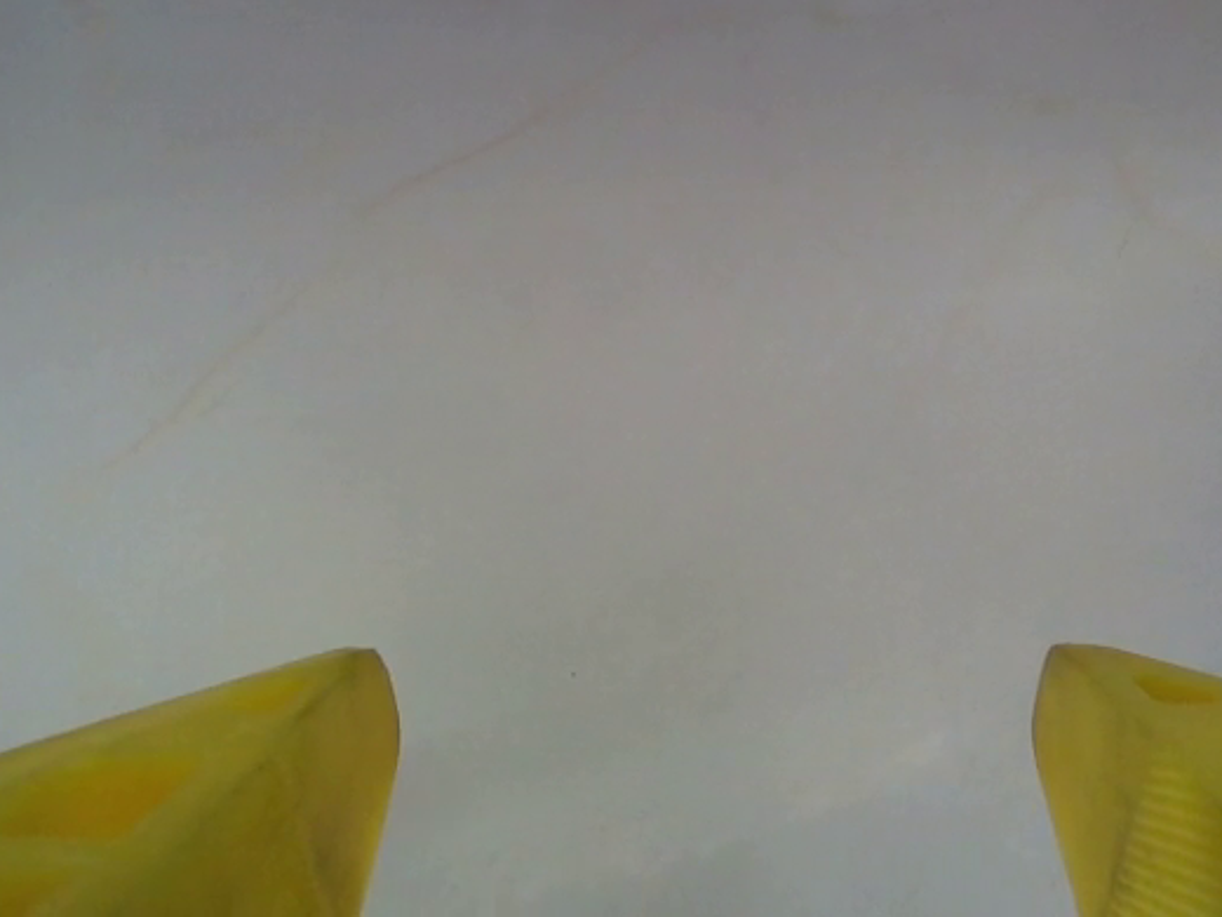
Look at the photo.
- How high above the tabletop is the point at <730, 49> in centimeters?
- Its height is 0.0 cm.
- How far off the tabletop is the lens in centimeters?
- The camera is at 13.3 cm.
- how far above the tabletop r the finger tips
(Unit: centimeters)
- The tips are 4.2 cm up.
